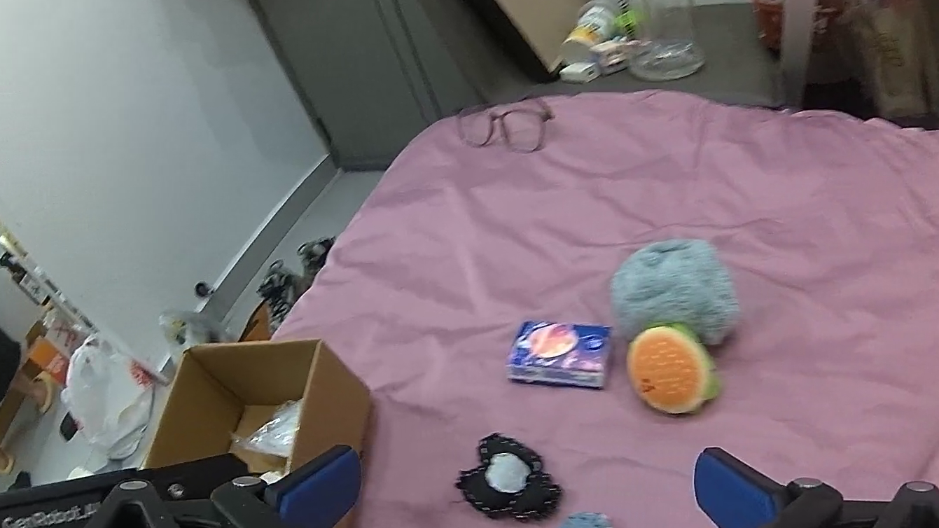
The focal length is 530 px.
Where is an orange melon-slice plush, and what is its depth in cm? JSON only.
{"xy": [671, 372], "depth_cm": 32.3}
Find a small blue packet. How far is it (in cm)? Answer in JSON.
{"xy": [547, 353], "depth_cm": 38.3}
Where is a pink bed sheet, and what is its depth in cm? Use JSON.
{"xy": [901, 268], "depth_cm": 34.4}
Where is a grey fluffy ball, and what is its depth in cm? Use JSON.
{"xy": [679, 281], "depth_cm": 33.0}
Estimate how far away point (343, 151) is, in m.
1.63
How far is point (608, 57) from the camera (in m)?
0.73
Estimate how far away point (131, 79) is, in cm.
94.8
